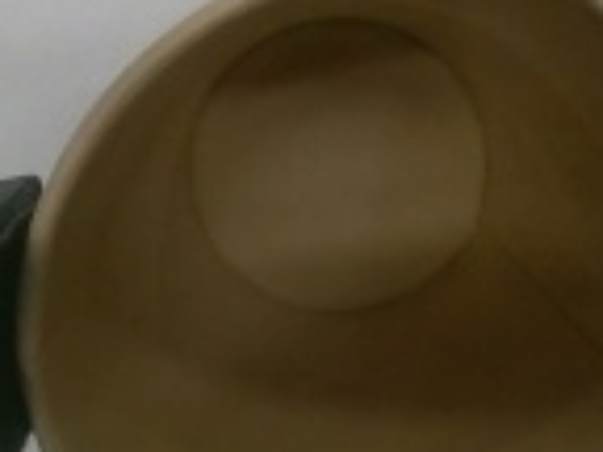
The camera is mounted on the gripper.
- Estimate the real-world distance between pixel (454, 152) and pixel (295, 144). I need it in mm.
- About 28 millimeters
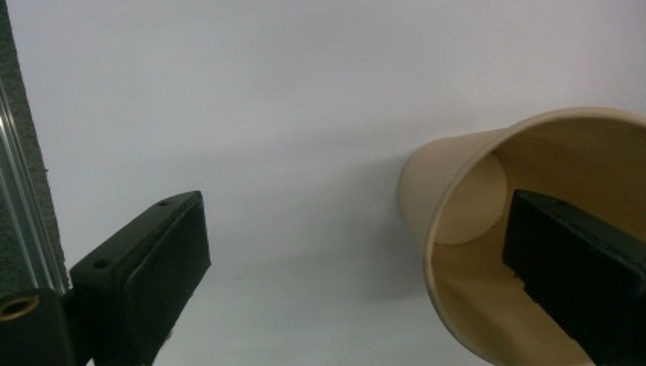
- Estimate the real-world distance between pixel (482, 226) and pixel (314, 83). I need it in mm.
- About 108 millimeters
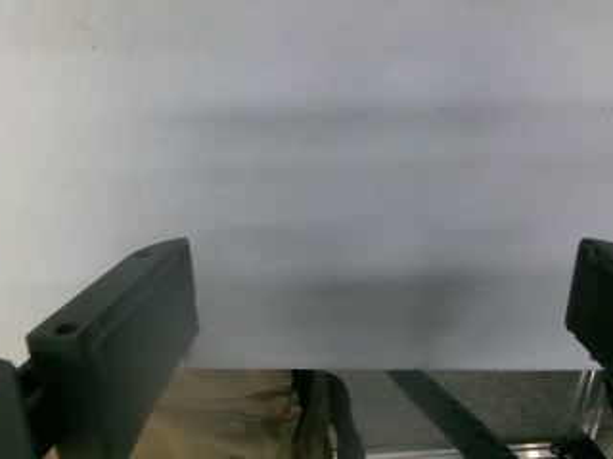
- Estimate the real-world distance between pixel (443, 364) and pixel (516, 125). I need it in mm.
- About 90 millimeters
